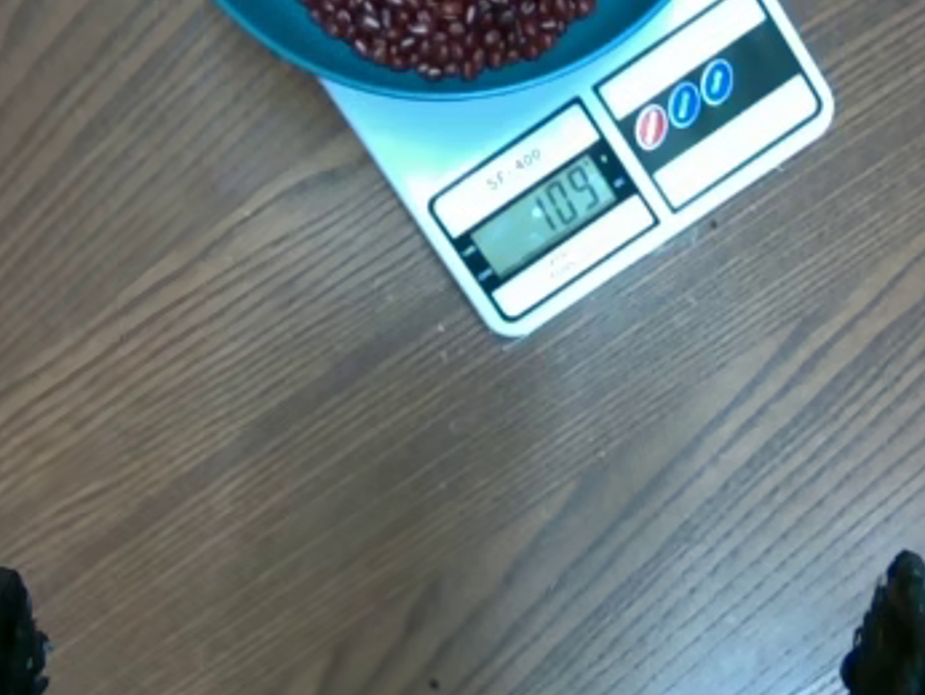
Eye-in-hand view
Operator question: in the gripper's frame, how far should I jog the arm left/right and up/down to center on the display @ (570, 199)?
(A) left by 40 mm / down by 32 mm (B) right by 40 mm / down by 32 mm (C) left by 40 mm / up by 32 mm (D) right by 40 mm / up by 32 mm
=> B
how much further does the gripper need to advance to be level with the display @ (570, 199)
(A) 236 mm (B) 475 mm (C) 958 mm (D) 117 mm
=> A
